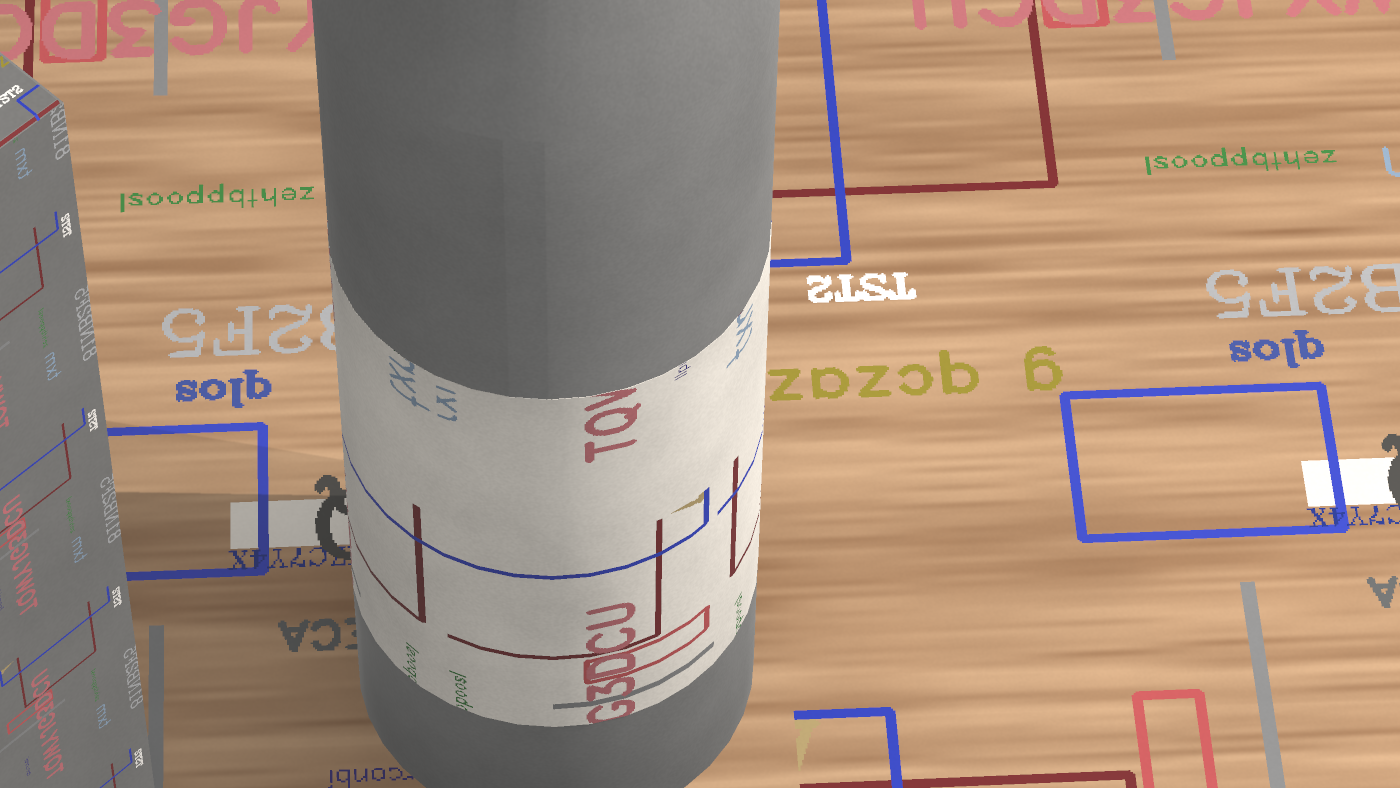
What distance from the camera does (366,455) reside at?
1031 mm

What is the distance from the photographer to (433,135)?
926 mm

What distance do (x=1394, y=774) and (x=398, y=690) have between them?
22.0 centimetres

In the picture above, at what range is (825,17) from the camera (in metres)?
1.25

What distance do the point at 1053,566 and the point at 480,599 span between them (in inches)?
6.53

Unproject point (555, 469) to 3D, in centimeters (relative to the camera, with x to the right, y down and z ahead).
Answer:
(-2.8, 1.5, 100.0)

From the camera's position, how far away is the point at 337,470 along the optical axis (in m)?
1.16

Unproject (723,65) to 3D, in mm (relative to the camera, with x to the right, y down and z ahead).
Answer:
(4, -60, 929)

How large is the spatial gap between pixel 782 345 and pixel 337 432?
4.17 inches

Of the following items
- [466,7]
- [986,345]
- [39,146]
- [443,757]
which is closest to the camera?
[39,146]

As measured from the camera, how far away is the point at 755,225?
0.98 meters

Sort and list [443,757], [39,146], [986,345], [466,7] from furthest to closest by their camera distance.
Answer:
1. [986,345]
2. [443,757]
3. [466,7]
4. [39,146]

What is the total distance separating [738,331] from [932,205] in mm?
221

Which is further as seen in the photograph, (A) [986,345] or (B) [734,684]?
(A) [986,345]

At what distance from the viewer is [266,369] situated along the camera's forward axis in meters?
1.18

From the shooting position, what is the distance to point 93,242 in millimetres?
1202

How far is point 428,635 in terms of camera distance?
1.06 m

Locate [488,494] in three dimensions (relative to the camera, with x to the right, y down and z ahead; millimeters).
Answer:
(-42, 20, 1010)

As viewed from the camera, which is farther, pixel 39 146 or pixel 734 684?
pixel 734 684

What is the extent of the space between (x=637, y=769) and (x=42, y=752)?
0.16m

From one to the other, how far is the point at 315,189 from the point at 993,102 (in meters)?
0.17

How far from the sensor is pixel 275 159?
3.996 ft

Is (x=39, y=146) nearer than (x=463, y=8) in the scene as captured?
Yes
